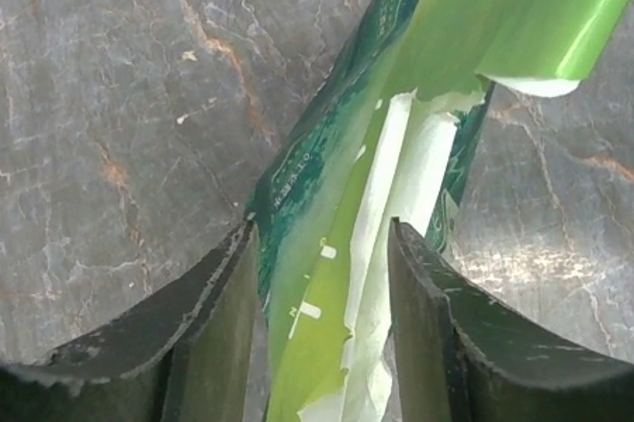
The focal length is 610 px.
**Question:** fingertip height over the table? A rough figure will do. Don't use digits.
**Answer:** twenty-three centimetres

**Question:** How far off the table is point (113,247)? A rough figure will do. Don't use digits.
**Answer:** zero centimetres

